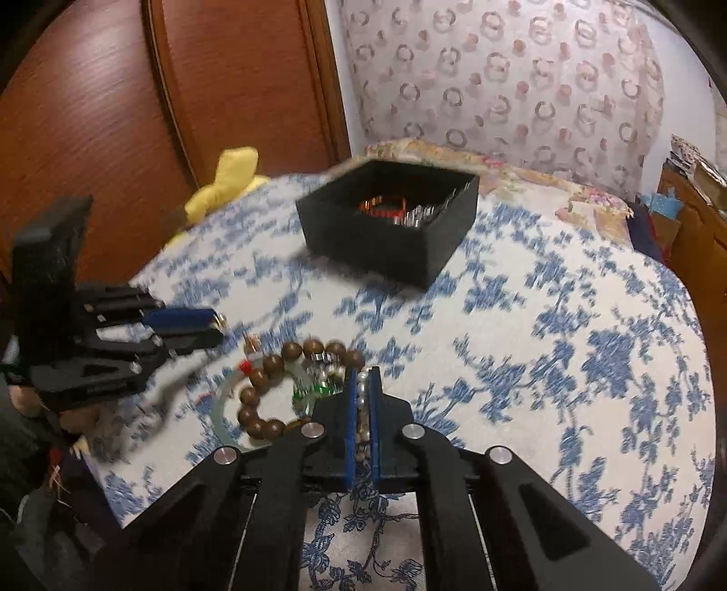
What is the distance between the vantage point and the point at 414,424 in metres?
0.081

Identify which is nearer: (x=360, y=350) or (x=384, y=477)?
(x=384, y=477)

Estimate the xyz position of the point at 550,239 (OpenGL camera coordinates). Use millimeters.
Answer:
(199, 71, -241)

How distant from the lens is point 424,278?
202 millimetres

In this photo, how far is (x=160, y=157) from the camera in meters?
0.602

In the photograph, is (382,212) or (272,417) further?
(382,212)

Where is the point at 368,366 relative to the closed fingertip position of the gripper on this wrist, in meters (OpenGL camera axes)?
(0.003, -0.001, -0.045)

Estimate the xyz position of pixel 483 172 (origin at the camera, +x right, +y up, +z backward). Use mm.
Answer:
(531, 589, -1039)

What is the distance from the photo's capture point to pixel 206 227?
36.6cm

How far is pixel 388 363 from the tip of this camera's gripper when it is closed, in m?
0.047

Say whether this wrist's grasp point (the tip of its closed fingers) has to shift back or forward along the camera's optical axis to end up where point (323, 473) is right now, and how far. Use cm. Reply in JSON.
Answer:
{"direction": "back", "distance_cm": 6.3}

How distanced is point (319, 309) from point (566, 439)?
19.5 centimetres

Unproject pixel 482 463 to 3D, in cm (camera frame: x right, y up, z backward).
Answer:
(3.5, -4.5, -6.6)

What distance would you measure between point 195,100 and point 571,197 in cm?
141.6

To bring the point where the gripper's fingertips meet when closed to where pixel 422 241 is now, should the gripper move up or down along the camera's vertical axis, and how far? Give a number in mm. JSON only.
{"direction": "up", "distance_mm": 80}

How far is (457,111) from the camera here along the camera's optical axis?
59.91 inches

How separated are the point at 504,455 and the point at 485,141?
2.114 m

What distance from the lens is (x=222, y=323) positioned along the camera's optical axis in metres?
0.202

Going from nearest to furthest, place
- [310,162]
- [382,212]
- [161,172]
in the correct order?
[382,212]
[161,172]
[310,162]

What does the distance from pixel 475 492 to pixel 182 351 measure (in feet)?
0.583

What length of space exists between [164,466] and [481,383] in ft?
0.713

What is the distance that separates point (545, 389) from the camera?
0.459ft

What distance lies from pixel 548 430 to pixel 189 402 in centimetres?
23.7

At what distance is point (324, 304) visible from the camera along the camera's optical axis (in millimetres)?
218

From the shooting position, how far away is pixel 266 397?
0.166 meters

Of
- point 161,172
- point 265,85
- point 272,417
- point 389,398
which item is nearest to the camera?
point 389,398
